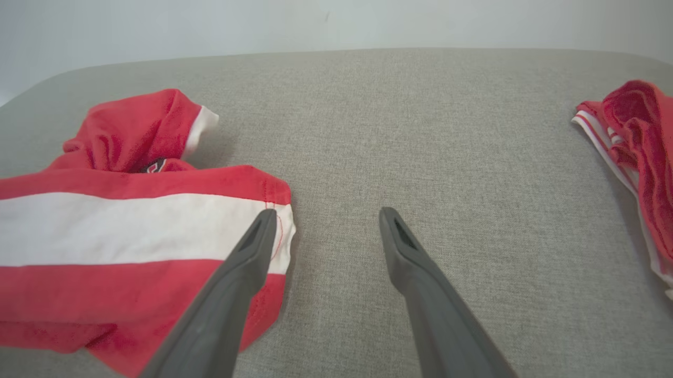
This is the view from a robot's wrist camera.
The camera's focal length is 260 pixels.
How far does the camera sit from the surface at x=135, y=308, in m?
~0.12 meters
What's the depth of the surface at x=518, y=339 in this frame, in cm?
~13 centimeters
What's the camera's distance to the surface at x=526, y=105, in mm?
~223 millimeters
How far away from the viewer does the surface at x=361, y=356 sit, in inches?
~5 inches
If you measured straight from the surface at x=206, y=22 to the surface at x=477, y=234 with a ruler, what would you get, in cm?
~63 centimeters
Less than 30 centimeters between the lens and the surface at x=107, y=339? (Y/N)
Y
